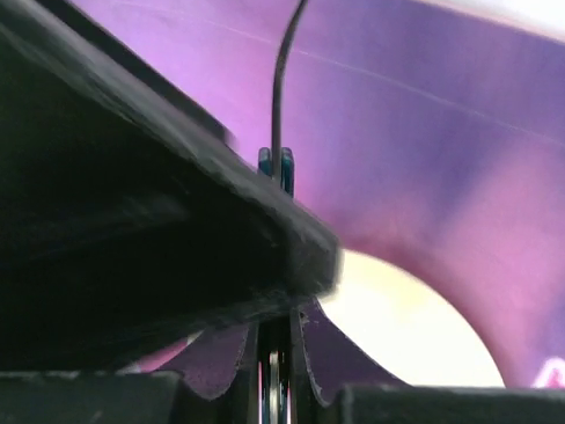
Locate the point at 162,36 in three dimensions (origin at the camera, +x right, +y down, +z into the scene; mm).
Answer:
(-77, -113, 296)

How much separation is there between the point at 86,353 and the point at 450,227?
20.9cm

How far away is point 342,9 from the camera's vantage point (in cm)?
24.6

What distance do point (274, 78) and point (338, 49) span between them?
0.134 ft

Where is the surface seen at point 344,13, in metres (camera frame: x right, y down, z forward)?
(0.033, -0.107, 0.246)

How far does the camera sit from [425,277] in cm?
24.9

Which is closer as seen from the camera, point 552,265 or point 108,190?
point 108,190

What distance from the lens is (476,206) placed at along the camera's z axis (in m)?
0.232

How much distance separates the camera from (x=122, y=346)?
70 millimetres

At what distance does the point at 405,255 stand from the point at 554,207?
0.252 ft

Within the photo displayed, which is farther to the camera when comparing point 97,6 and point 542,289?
point 97,6

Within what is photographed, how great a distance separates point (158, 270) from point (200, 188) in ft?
0.047

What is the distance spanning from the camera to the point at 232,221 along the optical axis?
0.223 feet

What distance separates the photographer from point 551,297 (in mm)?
224

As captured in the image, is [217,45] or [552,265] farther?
[217,45]

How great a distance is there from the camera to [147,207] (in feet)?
0.204

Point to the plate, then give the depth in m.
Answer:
(417, 326), 0.250 m

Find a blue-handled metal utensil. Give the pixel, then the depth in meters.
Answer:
[278, 94], 0.268 meters

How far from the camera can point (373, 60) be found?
24.3 cm
